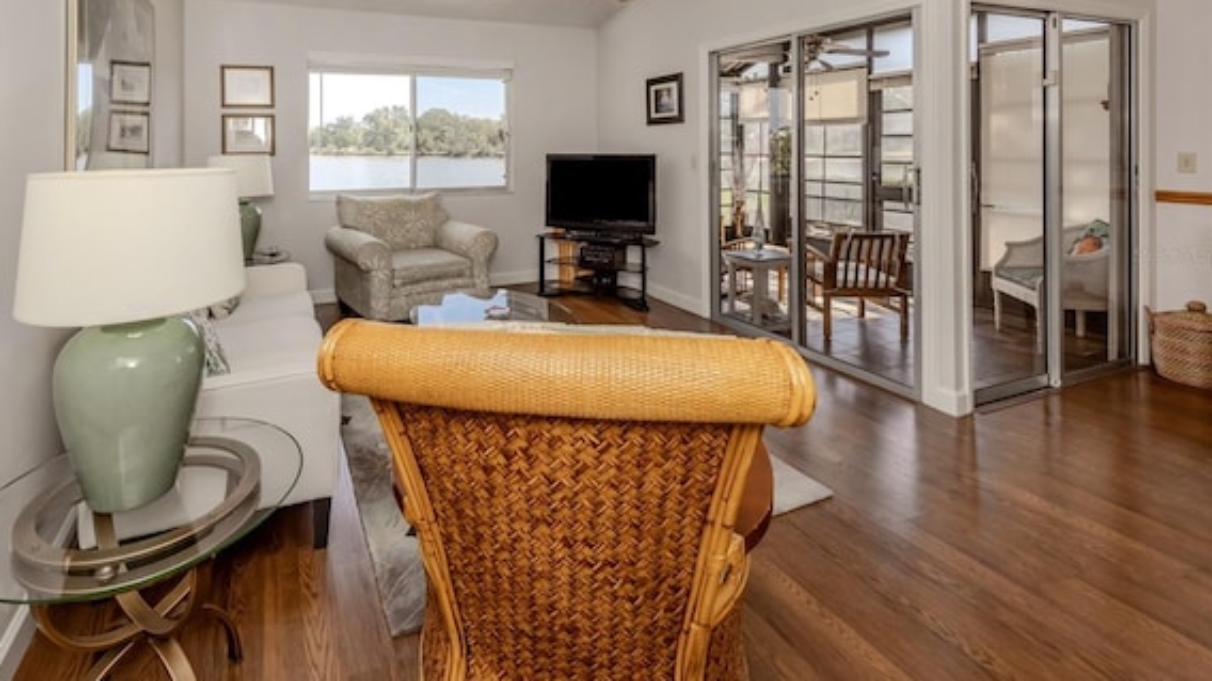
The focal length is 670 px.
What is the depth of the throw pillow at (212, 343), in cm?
197.5
